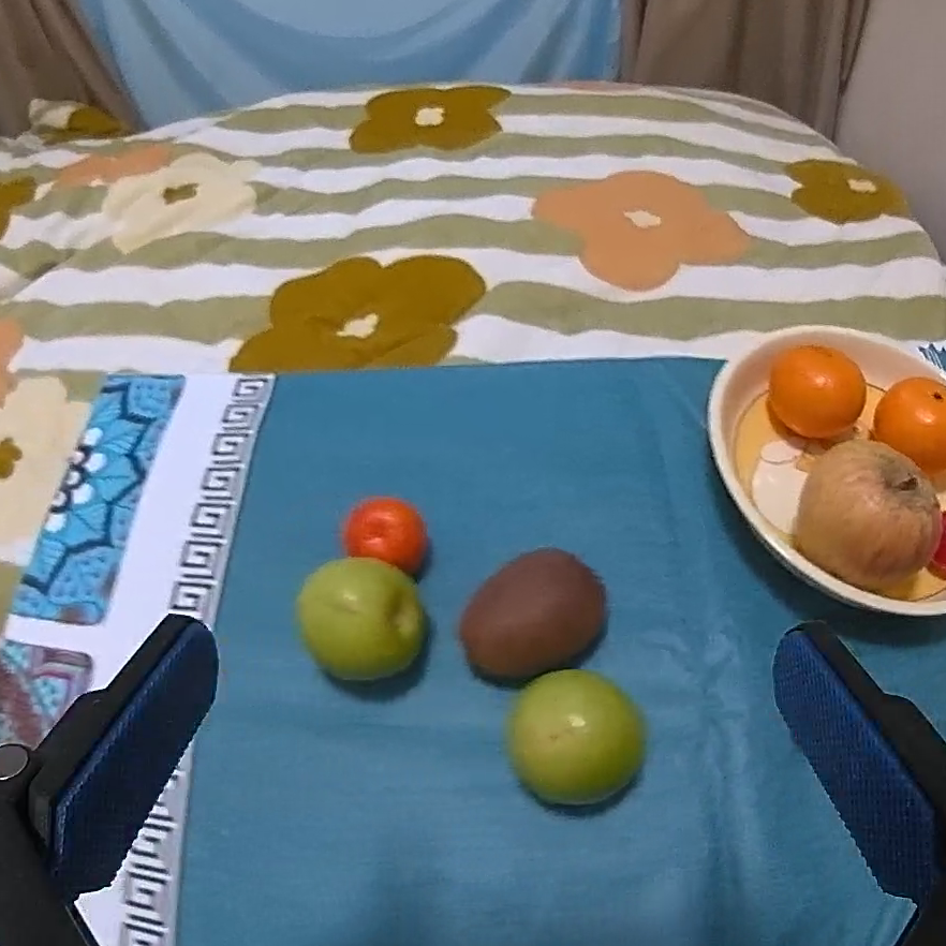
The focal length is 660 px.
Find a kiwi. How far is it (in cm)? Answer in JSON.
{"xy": [533, 612], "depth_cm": 25.9}
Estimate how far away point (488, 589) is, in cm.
27.1
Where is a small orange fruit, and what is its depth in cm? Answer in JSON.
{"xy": [385, 532], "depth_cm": 28.9}
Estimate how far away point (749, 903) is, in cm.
20.0
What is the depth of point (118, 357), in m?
0.704
